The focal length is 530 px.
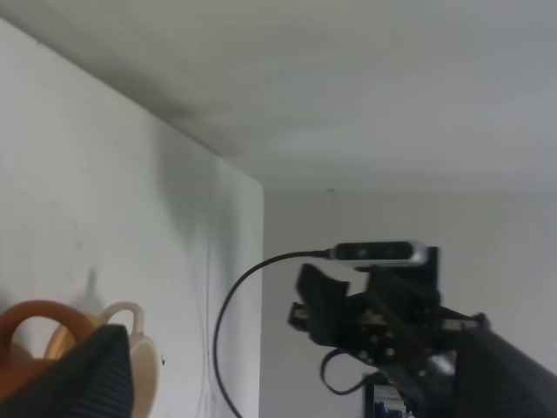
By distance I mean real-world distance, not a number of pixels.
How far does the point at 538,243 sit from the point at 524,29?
69.9cm

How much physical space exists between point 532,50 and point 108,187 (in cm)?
30.1

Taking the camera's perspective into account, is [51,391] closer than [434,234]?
Yes

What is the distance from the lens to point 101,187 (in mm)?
345

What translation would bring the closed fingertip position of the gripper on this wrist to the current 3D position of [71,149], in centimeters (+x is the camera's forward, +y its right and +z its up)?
(18.9, -12.7, 6.7)

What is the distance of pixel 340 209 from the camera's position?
38.66 inches

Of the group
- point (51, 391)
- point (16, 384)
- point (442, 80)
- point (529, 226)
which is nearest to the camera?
point (51, 391)

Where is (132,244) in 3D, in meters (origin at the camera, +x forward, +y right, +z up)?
(0.388, -0.110, -0.024)

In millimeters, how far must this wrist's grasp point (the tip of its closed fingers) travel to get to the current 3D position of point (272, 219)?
872

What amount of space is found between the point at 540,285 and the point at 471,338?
92.7 cm

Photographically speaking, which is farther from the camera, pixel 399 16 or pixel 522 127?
pixel 522 127

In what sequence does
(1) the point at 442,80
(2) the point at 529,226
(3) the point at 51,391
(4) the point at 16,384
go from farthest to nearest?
(2) the point at 529,226
(1) the point at 442,80
(4) the point at 16,384
(3) the point at 51,391

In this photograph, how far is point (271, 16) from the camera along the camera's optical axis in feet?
1.037

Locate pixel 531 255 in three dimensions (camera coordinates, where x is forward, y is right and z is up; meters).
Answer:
(0.941, 0.439, -0.077)

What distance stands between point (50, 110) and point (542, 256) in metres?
0.881

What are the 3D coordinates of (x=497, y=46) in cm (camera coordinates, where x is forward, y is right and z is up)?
(35.6, 14.3, 11.1)

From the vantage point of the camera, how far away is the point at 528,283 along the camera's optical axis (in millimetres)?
939

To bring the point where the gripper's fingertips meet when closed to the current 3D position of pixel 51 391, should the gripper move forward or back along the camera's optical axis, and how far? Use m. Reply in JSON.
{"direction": "back", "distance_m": 0.034}

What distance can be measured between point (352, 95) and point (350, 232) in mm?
557

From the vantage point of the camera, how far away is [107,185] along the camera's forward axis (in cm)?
35.2

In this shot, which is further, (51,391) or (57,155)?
(57,155)

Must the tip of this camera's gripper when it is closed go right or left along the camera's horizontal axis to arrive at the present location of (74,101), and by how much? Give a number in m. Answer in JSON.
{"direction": "left", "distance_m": 0.128}

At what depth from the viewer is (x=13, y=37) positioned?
10.63 inches

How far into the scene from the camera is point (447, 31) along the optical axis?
0.334 meters

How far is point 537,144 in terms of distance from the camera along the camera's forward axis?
23.94 inches

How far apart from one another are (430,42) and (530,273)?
28.23 inches

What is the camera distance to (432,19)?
0.319 metres
